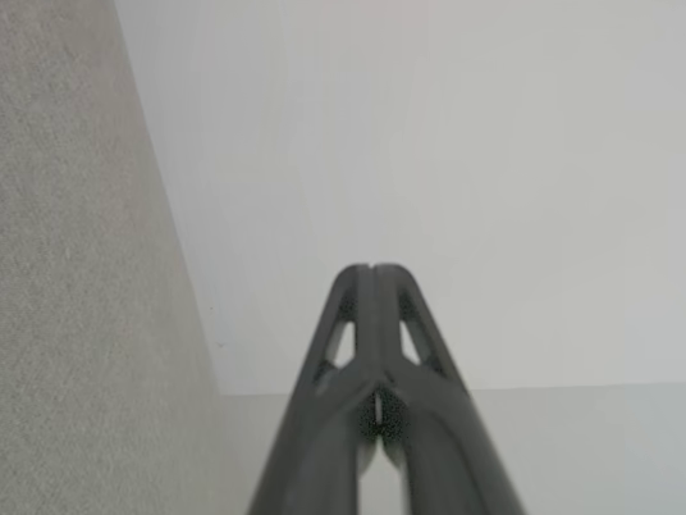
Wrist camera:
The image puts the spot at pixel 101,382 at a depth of 13.0 inches.
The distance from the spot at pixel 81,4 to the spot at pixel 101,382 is 7.6 inches.
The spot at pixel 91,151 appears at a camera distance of 12.7 inches.
